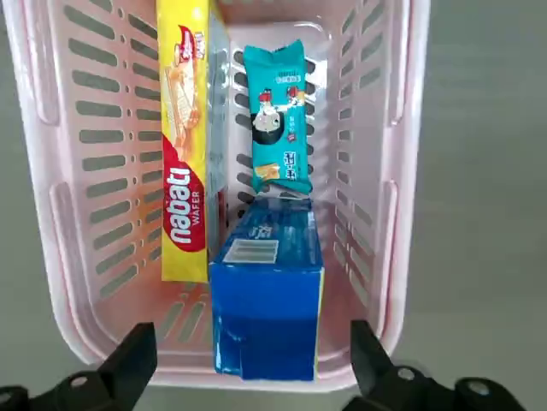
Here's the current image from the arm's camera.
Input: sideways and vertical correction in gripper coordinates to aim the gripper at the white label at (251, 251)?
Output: 0.4 cm to the left, 2.9 cm up
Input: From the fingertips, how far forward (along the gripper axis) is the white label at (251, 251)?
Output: 2.1 cm
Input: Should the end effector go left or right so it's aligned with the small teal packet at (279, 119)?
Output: right
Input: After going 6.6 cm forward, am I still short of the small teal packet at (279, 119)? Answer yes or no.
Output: yes
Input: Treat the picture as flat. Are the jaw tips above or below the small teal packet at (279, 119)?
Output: below
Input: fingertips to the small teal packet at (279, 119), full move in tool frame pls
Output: 1.2 cm to the right, 11.2 cm up, 12.9 cm forward
